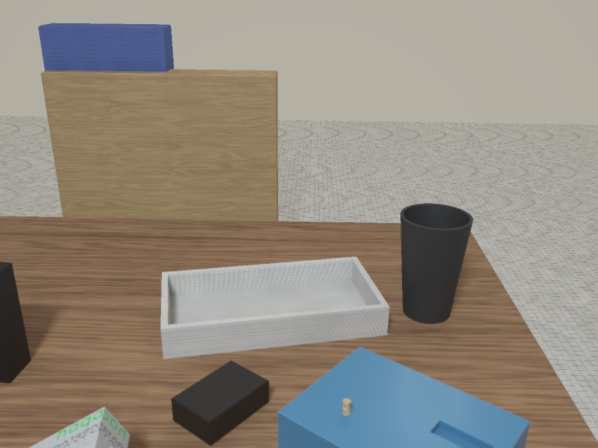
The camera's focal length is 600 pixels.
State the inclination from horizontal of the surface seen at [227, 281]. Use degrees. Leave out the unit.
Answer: 90
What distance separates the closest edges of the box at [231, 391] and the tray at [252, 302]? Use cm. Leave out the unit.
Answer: 4.3
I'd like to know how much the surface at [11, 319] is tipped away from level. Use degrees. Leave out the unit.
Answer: 90
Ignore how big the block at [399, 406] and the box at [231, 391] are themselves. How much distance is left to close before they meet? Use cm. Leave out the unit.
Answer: 7.1
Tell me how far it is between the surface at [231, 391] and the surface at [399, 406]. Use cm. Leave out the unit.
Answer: 14.9
